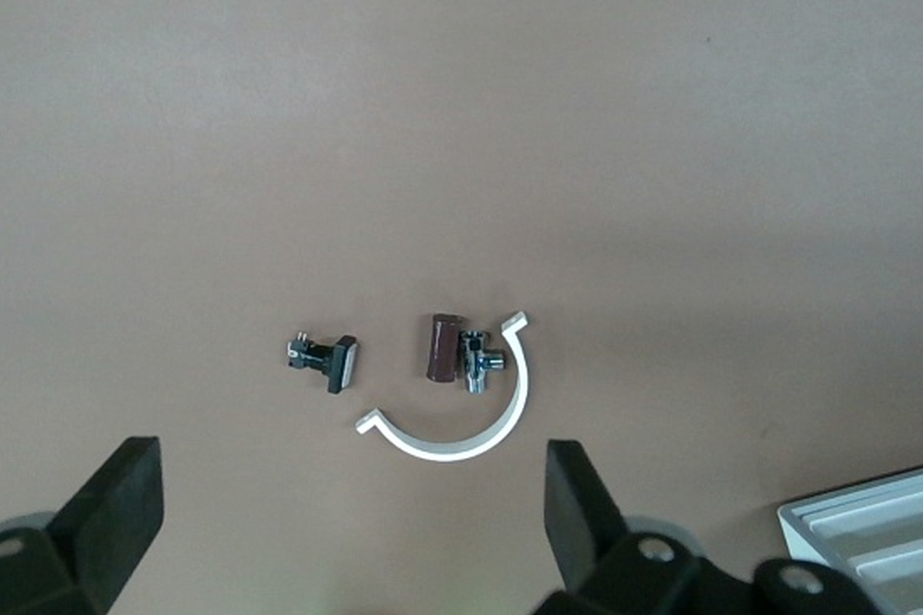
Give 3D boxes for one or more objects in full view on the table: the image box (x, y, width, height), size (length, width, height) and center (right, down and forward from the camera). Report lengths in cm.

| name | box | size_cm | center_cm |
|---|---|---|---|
| dark brown cylinder | [426, 313, 37, 69] | [6.1, 2.6, 2.3] | [-1.8, 3.8, 64.8] |
| black metal connector | [288, 332, 71, 62] | [6.7, 5.0, 2.6] | [-13.7, 5.4, 64.5] |
| white curved plastic handle | [355, 312, 174, 150] | [19.8, 9.7, 2.1] | [0.0, 9.6, 66.5] |

